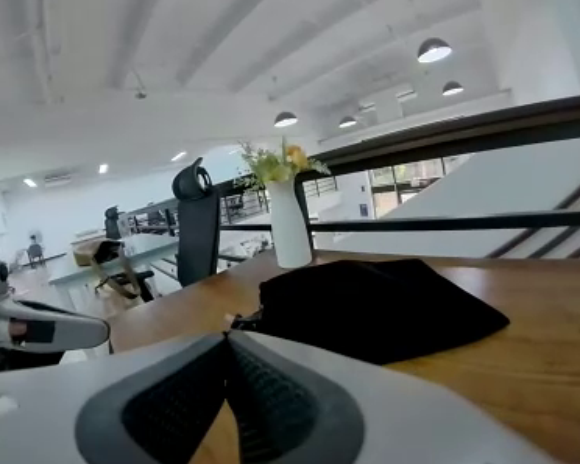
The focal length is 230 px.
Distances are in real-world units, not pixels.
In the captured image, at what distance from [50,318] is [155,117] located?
5.179 metres

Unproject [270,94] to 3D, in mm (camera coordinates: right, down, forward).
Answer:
(-354, -3405, 5353)

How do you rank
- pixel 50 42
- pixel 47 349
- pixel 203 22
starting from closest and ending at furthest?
pixel 47 349 → pixel 50 42 → pixel 203 22

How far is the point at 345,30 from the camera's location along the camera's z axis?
368.7cm

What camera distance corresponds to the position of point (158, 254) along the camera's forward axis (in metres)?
1.281

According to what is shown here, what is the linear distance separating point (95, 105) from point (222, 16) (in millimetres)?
2919

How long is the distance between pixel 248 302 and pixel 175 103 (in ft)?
16.813

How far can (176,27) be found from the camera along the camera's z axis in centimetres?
267.4

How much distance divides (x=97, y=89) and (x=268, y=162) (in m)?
5.063

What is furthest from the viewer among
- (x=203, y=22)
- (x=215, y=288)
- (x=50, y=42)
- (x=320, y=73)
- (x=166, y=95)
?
(x=320, y=73)

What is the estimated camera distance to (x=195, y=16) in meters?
2.620

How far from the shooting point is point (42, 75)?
1952 millimetres

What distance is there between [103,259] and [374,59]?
5.996 m

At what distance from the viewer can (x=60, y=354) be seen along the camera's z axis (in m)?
0.119

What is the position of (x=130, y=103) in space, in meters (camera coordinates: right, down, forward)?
(-3.025, -2.573, 3.558)

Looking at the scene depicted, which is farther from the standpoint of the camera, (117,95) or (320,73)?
(320,73)

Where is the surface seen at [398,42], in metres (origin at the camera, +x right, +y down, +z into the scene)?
(2.419, -3.720, 4.013)

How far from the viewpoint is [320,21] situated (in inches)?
136.27

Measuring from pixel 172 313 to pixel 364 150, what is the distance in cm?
67.6

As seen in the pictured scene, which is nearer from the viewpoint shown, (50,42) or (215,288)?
(215,288)

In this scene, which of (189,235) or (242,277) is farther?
(189,235)

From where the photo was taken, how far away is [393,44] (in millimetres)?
4056

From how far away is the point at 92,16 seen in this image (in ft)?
5.519
